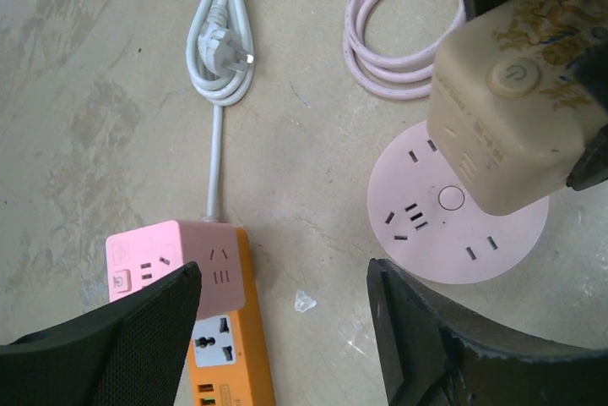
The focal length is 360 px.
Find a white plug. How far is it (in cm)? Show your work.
Position in the image: (225, 57)
Opposite edges: (199, 52), (237, 33)
Apparent size = √((237 − 199)² + (52 − 33)²) = 42 px
Physical size ≈ 3.2 cm
Distance = focal length × physical size ÷ apparent size = 360 × 3.2 ÷ 42 = 27.4 cm
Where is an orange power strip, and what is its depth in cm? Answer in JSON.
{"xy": [233, 384], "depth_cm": 25.0}
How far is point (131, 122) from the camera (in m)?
0.345
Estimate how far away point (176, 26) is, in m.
0.335
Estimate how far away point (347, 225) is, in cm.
26.3
